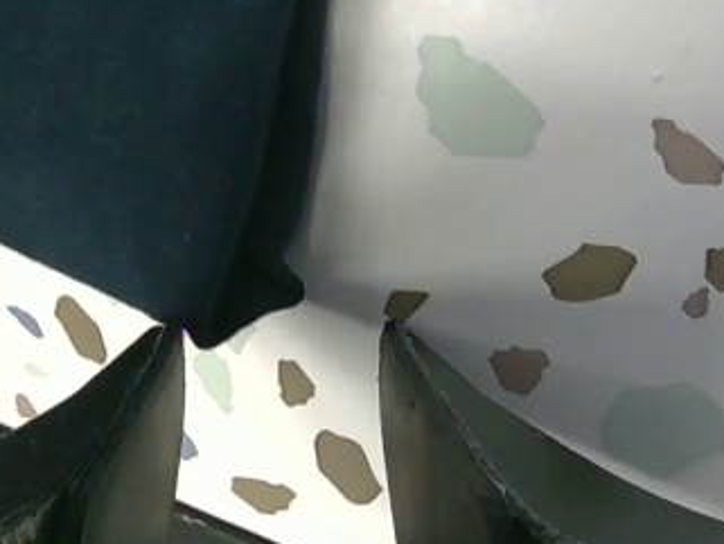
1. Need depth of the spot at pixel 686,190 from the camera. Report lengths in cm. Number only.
11.1
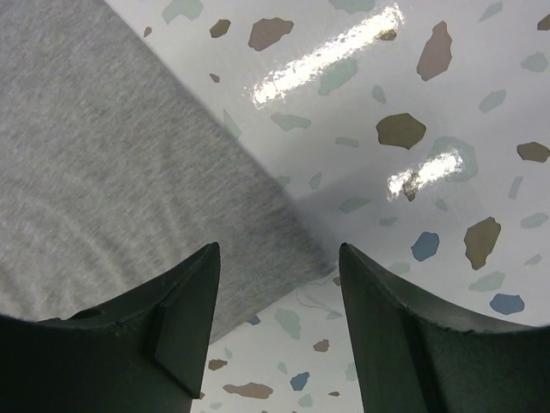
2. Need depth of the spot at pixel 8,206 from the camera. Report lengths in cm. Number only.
19.8
